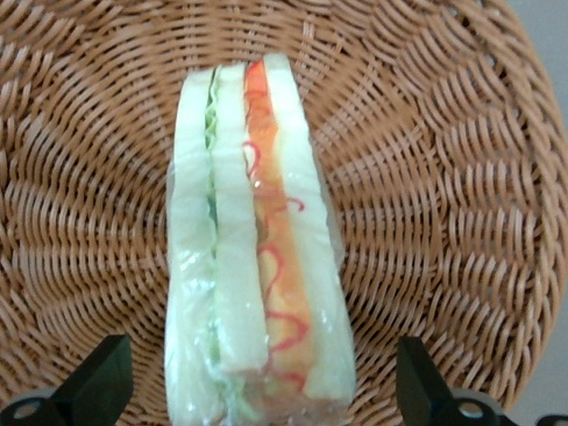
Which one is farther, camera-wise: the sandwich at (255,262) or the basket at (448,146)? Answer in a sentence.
The basket is more distant.
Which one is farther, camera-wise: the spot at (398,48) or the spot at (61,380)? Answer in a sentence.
The spot at (61,380) is more distant.
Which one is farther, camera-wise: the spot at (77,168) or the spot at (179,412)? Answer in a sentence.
The spot at (77,168) is more distant.
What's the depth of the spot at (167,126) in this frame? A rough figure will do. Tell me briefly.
Estimated at 214 mm.
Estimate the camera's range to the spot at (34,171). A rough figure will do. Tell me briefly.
Roughly 221 mm.
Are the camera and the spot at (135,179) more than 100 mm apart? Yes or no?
yes
